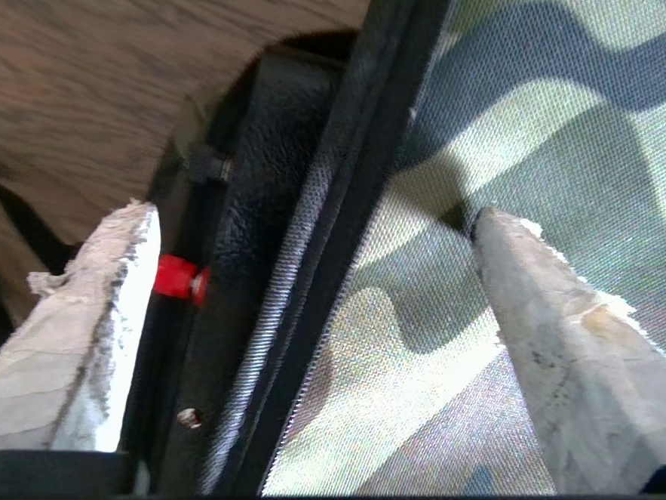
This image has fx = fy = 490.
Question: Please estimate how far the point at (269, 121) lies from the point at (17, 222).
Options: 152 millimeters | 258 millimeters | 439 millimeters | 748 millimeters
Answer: 258 millimeters

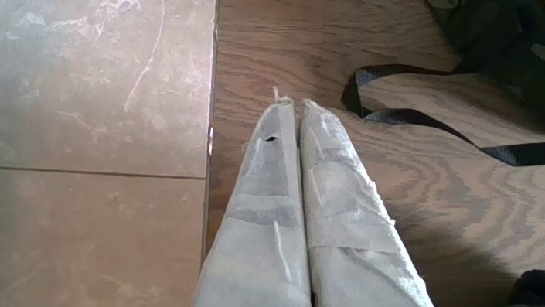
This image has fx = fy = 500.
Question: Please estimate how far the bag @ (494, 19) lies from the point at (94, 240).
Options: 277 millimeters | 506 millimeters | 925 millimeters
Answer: 506 millimeters

